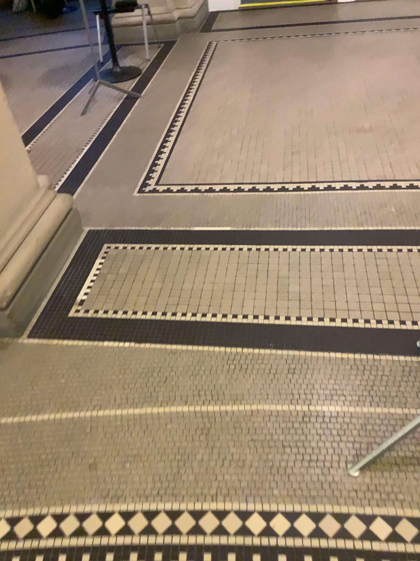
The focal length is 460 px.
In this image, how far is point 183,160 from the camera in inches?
110

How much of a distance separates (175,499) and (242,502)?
0.18m

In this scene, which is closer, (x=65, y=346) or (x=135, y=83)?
(x=65, y=346)

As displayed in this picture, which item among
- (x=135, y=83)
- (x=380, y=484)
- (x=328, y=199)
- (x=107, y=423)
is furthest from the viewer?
(x=135, y=83)

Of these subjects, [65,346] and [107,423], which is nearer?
[107,423]

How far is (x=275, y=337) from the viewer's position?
5.51 feet

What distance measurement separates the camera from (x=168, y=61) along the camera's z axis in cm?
455

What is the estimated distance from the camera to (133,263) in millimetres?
2086

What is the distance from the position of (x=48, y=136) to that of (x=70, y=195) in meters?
1.00

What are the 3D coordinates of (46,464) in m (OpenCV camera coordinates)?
(-0.49, 0.56, 1.38)

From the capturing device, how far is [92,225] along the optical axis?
236 cm

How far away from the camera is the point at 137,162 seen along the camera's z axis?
285cm

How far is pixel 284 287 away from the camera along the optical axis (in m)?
1.86

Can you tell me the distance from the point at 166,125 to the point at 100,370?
2.15m

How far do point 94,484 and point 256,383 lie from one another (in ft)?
1.89

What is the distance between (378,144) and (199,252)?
1.38m

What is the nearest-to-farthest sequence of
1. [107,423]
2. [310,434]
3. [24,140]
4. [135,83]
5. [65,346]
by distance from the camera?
[310,434]
[107,423]
[65,346]
[24,140]
[135,83]

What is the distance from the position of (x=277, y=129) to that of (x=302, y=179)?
2.23 feet

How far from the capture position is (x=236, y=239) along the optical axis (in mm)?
2148

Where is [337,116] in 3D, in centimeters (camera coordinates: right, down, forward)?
(85, -106, 309)

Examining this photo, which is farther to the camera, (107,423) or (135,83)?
(135,83)

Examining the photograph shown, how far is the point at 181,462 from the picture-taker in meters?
1.34

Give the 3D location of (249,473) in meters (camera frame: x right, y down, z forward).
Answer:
(0.11, 0.55, 1.29)
